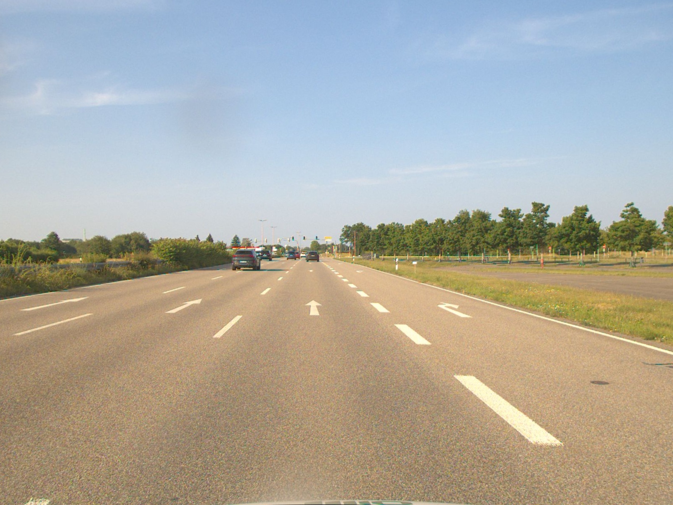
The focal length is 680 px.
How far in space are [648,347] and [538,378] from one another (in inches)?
151

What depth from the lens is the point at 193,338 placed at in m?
11.7

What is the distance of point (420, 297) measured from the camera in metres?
23.3

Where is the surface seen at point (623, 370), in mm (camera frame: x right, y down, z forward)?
(3813, 1502, 9121)

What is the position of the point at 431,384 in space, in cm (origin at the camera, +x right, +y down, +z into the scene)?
(113, 149, 807)

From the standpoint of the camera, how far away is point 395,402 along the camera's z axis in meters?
7.05

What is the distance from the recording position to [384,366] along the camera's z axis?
923 cm

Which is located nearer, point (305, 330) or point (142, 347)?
point (142, 347)

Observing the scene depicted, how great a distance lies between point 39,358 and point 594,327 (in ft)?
35.3

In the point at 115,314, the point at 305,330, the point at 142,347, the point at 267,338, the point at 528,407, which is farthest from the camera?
the point at 115,314

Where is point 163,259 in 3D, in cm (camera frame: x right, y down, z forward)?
(-1219, 47, 4761)

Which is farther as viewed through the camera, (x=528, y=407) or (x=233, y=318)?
(x=233, y=318)

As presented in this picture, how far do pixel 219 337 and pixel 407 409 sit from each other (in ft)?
20.0

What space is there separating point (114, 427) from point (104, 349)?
479 centimetres

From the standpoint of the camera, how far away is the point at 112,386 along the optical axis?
7621 millimetres

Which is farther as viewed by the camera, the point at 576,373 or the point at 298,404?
the point at 576,373

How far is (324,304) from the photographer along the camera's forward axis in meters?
19.9

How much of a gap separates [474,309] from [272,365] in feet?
34.1

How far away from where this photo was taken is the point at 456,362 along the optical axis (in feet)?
31.4

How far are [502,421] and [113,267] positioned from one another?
32.0m

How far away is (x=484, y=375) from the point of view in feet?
28.2

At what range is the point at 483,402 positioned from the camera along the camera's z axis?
714cm

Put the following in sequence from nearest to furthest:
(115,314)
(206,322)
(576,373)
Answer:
(576,373)
(206,322)
(115,314)
